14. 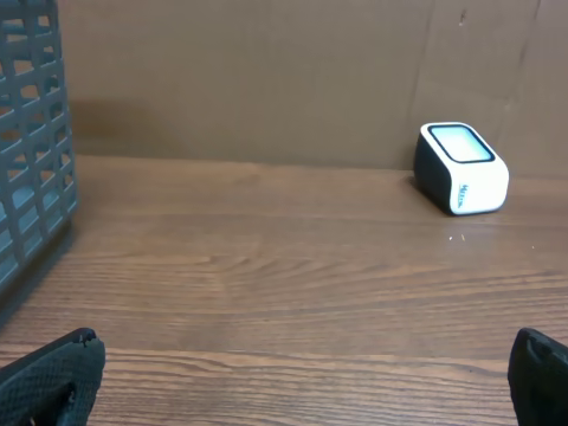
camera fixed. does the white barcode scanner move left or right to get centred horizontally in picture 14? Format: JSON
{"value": "left"}

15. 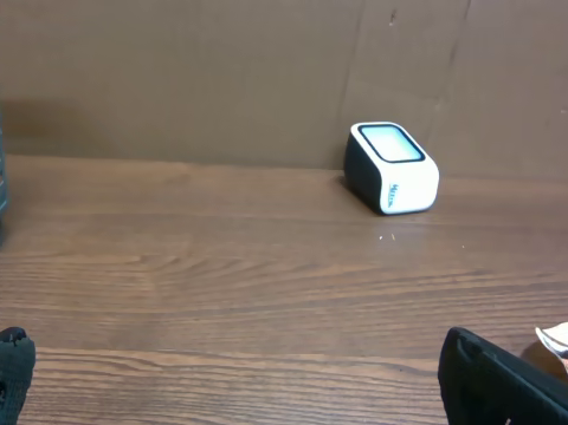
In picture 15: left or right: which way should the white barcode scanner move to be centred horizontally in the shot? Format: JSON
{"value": "left"}

